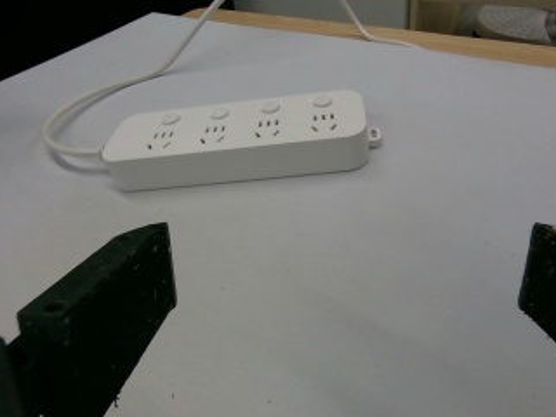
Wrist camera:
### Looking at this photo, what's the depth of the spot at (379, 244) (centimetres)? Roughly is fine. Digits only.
22

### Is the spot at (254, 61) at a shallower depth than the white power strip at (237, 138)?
No

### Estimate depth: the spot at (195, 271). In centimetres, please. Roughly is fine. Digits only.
24

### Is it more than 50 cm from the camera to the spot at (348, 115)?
No

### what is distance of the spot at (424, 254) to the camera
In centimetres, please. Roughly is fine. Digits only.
21

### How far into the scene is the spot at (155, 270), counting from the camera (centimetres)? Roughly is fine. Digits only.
9

